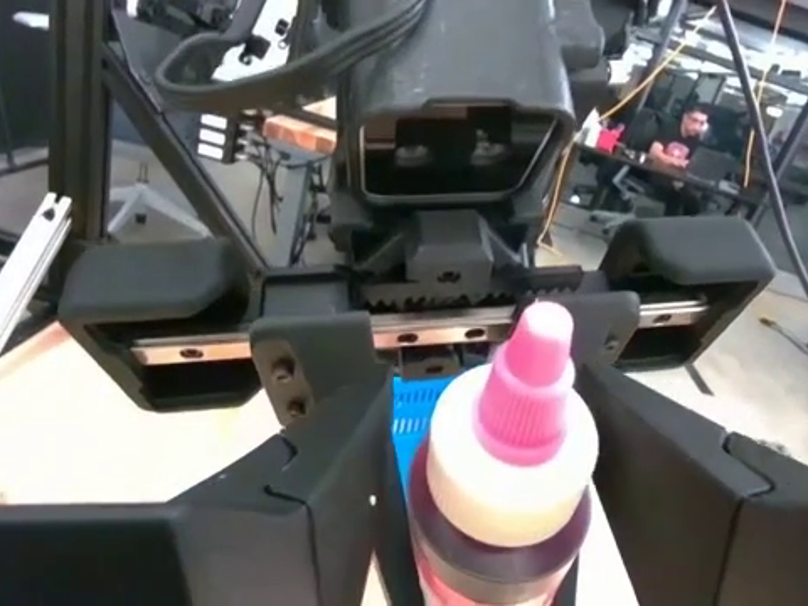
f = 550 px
What's the minimum gripper opening that fits around the pink nozzle located at (532, 376)? Answer in inches.
=> 0.4
the depth at the pink nozzle located at (532, 376)? Answer in inches.
=> 2.9
Quick question, how long is the pink nozzle located at (532, 376)? Answer in inches.
=> 0.9
